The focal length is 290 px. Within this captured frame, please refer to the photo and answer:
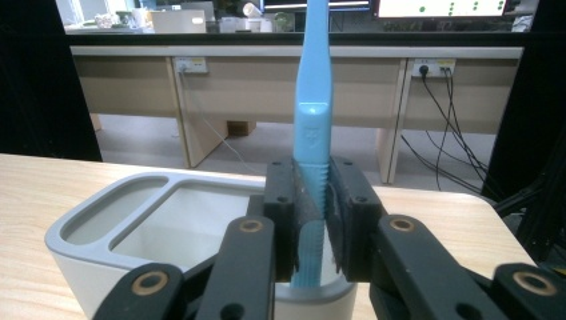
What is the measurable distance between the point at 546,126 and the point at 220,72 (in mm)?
1393

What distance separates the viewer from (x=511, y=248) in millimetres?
282

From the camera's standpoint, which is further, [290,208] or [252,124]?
[252,124]

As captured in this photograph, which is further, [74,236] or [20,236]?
[20,236]

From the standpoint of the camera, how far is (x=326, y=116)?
3.47 inches

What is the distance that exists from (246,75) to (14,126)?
1009mm

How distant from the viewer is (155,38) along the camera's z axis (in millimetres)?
1020

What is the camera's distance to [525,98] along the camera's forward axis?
3.314 ft

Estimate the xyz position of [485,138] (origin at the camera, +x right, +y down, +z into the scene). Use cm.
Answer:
(131.9, -14.2, 187.5)

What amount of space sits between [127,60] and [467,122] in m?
1.82

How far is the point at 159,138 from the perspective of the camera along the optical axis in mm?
2330

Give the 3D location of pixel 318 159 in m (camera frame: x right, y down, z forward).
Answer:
(0.011, 0.000, 0.092)

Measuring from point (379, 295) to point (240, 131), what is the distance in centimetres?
226.4

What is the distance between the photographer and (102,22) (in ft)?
5.69

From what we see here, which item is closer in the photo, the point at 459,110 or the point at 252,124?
the point at 459,110

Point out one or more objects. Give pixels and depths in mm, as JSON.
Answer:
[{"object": "white holder", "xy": [134, 220], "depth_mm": 145}, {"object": "blue toothbrush", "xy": [314, 134], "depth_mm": 90}]

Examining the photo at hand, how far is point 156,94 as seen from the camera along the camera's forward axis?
1.63 meters

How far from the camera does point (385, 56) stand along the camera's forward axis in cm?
135.8
